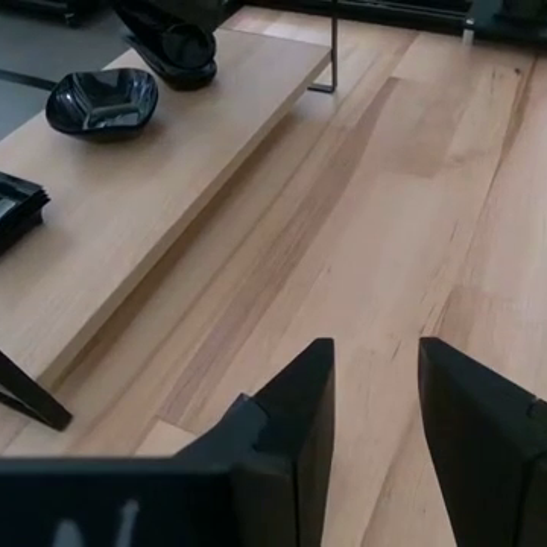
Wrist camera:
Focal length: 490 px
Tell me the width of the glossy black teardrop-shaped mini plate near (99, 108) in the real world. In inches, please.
It's about 3.4 in across.
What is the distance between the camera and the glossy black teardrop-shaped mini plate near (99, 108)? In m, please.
Estimated at 0.382 m.
